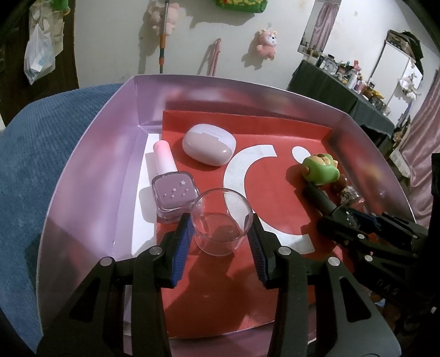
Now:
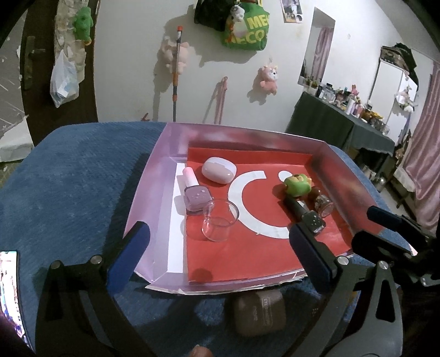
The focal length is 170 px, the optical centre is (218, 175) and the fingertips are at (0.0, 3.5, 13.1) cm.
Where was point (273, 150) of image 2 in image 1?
[284, 117]
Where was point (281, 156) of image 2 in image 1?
[294, 126]
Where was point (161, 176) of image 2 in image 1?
[125, 156]
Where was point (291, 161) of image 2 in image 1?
[306, 134]
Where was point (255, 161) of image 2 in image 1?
[261, 131]
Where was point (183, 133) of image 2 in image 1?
[157, 91]
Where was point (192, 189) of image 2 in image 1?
[166, 180]
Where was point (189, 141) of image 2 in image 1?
[166, 102]
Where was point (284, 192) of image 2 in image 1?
[302, 178]
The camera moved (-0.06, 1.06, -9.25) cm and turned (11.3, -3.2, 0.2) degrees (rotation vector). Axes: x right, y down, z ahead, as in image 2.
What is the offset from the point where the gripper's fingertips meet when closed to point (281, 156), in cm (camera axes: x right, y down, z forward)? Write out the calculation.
In image 1: (294, 126)
Lens distortion: too large to triangulate
Depth by eye ≈ 31.2 cm
Right of the camera ≈ 12.2 cm
Down from the camera ≈ -3.8 cm
Offset = (right, down, depth) − fingertips = (12.2, -3.8, 31.2) − (0.0, 3.5, 13.1) = (12.2, -7.3, 18.1) cm
If I closed now, would that point be between the fingertips? no
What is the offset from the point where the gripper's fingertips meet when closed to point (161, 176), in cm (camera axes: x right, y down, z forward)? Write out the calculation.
In image 1: (125, 156)
Lens distortion: too large to triangulate
Depth by eye ≈ 23.5 cm
Right of the camera ≈ -8.1 cm
Down from the camera ≈ 0.1 cm
Offset = (right, down, depth) − fingertips = (-8.1, 0.1, 23.5) − (0.0, 3.5, 13.1) = (-8.1, -3.4, 10.4) cm
If I closed now, would that point be between the fingertips? no
